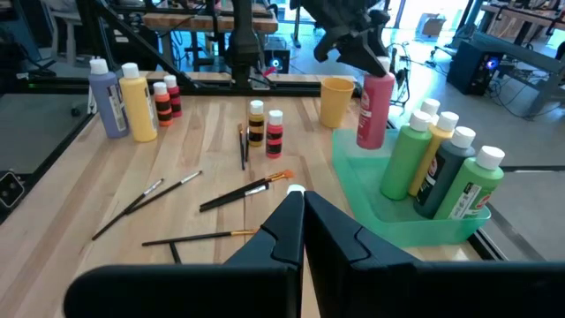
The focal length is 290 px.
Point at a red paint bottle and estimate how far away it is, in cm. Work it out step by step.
Position in the image: (274, 147)
Edges: (272, 158), (276, 110)
Size in the image = √((276 − 272)² + (158 − 110)²) = 48 px
True size ≈ 10.0 cm
Depth = focal length × true size ÷ size in the image = 290 × 10.0 ÷ 48 = 60.4 cm
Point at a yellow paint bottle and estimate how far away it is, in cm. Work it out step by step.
Position in the image: (139, 111)
Edges: (128, 62), (147, 141)
Size in the image = √((147 − 128)² + (141 − 62)²) = 81 px
True size ≈ 16.1 cm
Depth = focal length × true size ÷ size in the image = 290 × 16.1 ÷ 81 = 57.6 cm
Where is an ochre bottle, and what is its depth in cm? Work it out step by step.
Position in the image: (256, 105)
Edges: (256, 100), (256, 146)
Size in the image = 146 − 100 = 46 px
True size ≈ 10.0 cm
Depth = focal length × true size ÷ size in the image = 290 × 10.0 ÷ 46 = 63.0 cm
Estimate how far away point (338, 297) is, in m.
0.07
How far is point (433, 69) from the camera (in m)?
3.70
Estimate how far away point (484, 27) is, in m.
3.35
